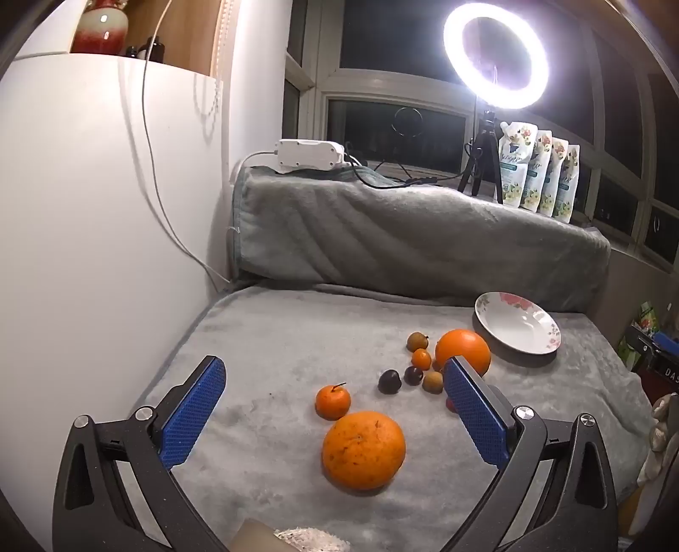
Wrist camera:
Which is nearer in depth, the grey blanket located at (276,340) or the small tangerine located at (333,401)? The small tangerine.
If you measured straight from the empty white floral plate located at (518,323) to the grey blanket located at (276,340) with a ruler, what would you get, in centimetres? 42.1 cm.
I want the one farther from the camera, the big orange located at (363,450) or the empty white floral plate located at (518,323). The empty white floral plate.
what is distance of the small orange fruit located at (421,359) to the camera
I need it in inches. 12.3 in.
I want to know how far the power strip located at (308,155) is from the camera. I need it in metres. 0.414 m.
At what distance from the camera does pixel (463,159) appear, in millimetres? 1002 mm.
